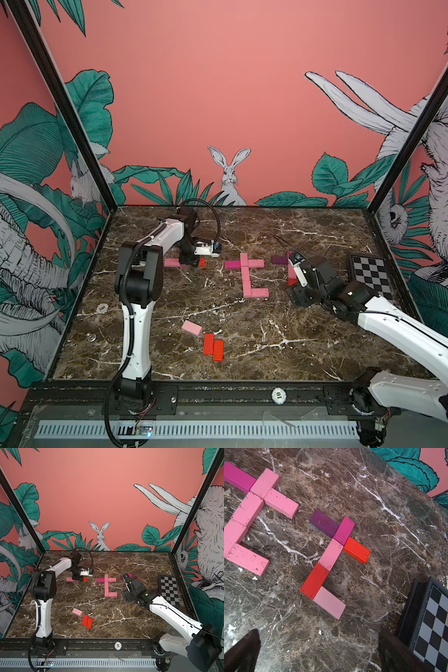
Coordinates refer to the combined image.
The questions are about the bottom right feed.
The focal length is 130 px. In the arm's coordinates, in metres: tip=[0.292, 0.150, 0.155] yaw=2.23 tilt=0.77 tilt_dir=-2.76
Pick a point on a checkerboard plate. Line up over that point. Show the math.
Checkerboard plate: pixel (443, 622)
Spot straight below the gripper: (298, 614)
Gap right in the image ~ 0.312 m
Gap up in the image ~ -0.017 m
Image right, in the arm's axes = (cos(yaw), sin(yaw)) = (cos(2.23), sin(2.23)) = (-0.612, 0.790)
Image up, in the arm's axes = (-sin(yaw), cos(yaw)) = (-0.790, -0.612)
Move = gap right * image right + gap up * image up = 0.312 * (-0.612, 0.790) + (-0.017) * (-0.790, -0.612) = (-0.178, 0.257) m
Goal = tip + move = (0.292, 0.150) + (-0.178, 0.257) = (0.114, 0.407) m
Distance to move = sqrt((-0.178)**2 + 0.257**2) = 0.313 m
Lined up to begin with (within 0.02 m)? 0.313 >= 0.02, so no
